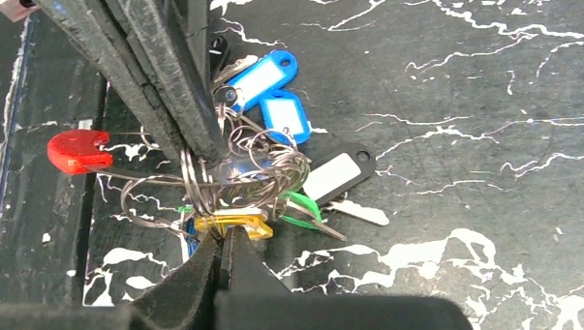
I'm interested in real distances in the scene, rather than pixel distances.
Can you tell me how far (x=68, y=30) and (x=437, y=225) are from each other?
0.179m

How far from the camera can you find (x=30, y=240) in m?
0.243

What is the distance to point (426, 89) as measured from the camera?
230 mm

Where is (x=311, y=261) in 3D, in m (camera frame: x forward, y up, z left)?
(0.213, -0.049, -0.009)

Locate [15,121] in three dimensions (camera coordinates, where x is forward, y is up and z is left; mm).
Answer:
(270, 30, 190)

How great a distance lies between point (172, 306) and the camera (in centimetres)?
7.4

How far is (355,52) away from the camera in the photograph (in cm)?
24.3

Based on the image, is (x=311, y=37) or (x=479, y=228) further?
(x=311, y=37)

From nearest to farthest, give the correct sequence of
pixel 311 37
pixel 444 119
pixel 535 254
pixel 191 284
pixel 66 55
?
pixel 191 284 < pixel 535 254 < pixel 444 119 < pixel 311 37 < pixel 66 55

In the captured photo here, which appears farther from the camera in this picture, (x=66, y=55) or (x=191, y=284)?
(x=66, y=55)

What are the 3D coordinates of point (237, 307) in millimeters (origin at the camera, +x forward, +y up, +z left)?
(34, -12, 4)

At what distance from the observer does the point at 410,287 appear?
0.203m

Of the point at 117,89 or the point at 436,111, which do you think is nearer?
the point at 117,89

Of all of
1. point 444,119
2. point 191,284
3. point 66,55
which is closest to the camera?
point 191,284

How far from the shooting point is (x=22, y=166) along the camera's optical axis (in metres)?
0.259

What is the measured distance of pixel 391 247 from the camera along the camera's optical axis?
0.209 m

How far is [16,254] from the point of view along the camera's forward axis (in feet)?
0.793

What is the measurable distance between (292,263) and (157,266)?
0.076m

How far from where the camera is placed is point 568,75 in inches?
8.72

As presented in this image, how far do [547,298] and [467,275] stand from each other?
0.109 feet

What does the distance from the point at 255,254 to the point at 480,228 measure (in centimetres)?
13.7

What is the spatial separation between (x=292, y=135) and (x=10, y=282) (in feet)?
0.637

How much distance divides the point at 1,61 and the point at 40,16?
1.70 inches
